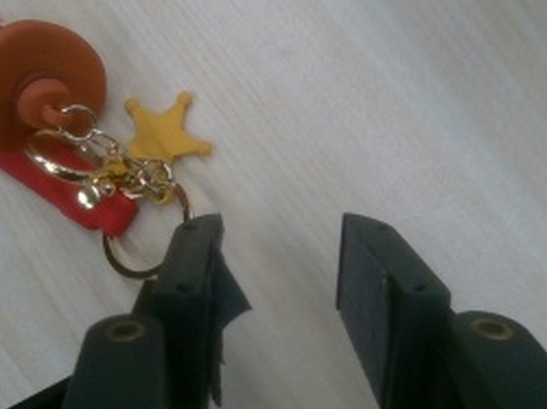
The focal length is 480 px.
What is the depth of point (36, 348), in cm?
14.1
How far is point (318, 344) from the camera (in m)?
0.133
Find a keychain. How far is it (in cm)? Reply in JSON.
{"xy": [25, 73], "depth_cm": 10.9}
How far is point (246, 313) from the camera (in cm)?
13.5
